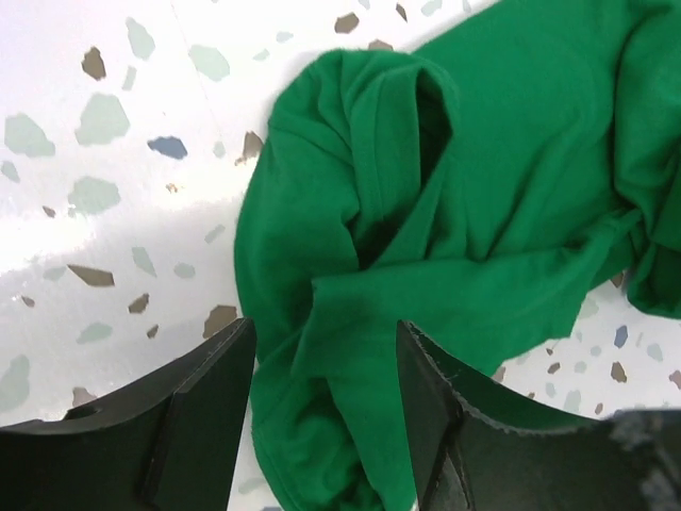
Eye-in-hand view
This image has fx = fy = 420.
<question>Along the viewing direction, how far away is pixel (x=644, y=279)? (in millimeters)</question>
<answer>approx. 275mm</answer>
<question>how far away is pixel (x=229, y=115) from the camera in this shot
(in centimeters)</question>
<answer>approx. 18.9cm</answer>
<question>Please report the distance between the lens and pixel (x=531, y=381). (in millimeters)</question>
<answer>approx. 260mm</answer>
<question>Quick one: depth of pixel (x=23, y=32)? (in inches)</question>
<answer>approx. 6.4in</answer>
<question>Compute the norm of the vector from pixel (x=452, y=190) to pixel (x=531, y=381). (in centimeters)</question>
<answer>approx. 14.9cm</answer>
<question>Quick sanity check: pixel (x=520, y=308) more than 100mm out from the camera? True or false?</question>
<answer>true</answer>
